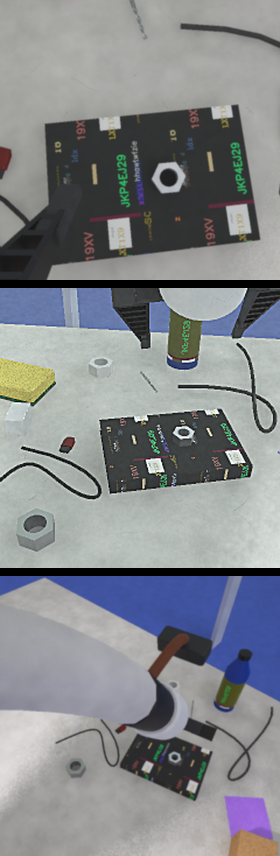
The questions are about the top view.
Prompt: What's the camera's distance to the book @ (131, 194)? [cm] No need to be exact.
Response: 31 centimetres.

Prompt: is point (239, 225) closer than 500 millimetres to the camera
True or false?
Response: True.

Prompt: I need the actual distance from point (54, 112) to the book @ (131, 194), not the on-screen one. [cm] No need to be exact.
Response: 12 centimetres.

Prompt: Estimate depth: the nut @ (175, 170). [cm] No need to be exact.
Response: 30 centimetres.

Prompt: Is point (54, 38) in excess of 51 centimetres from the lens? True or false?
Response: False.

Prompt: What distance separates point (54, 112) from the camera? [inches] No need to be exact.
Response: 14 inches.

